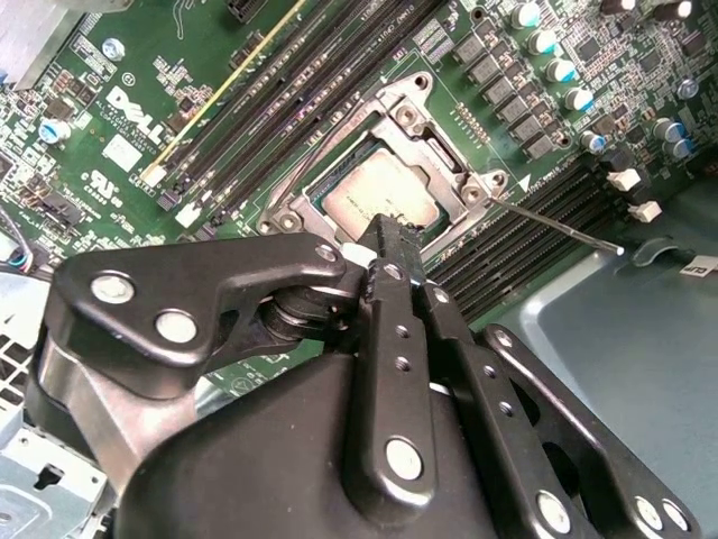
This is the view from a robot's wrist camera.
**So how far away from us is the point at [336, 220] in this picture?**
Around 20.2 centimetres.

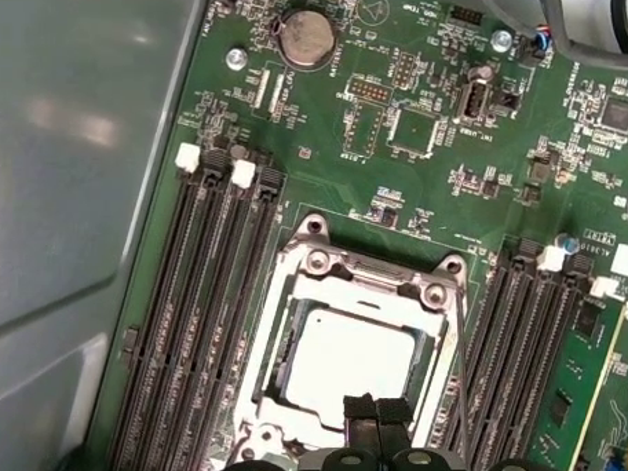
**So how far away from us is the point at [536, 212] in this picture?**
Around 20.6 centimetres.

